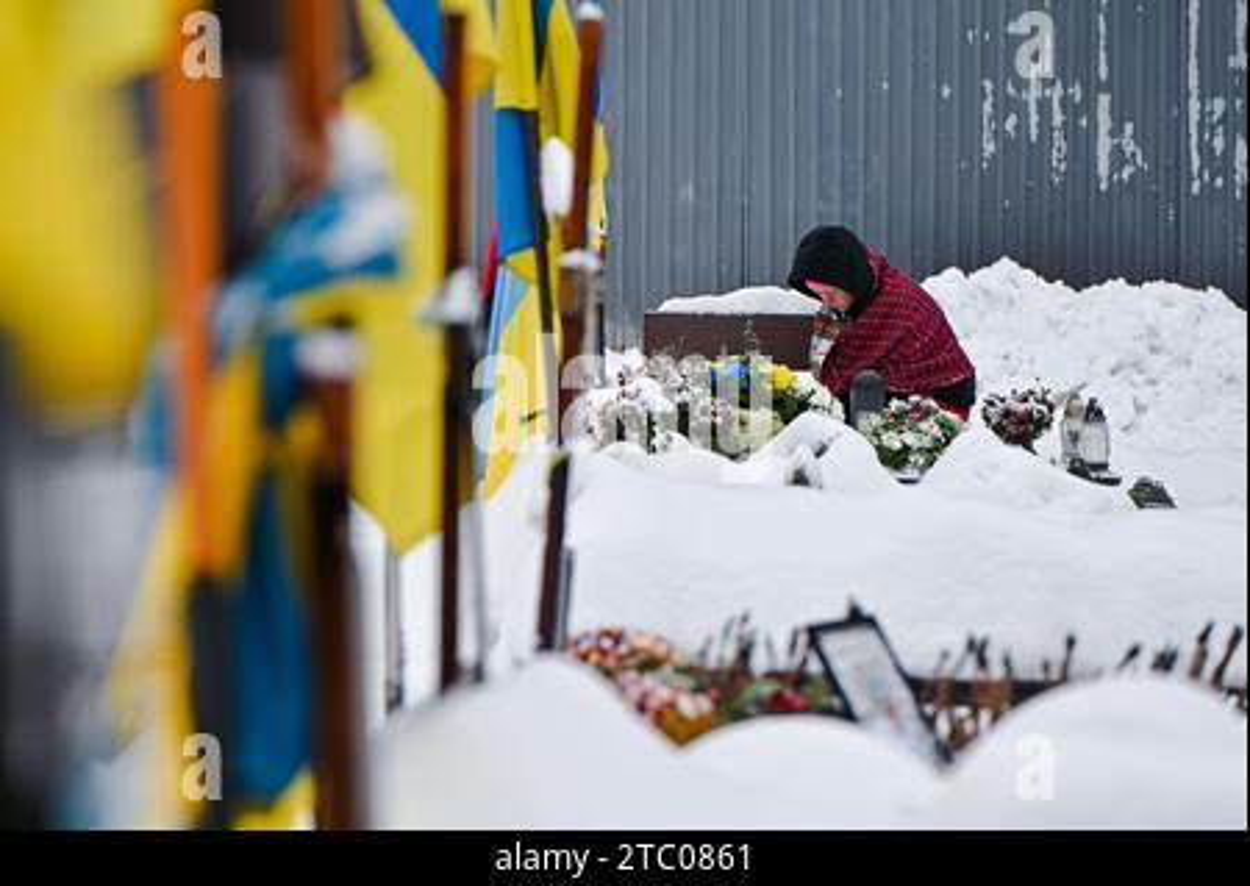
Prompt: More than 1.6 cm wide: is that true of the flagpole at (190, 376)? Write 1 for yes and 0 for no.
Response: 1

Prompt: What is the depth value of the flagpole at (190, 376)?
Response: Approximately 233 cm

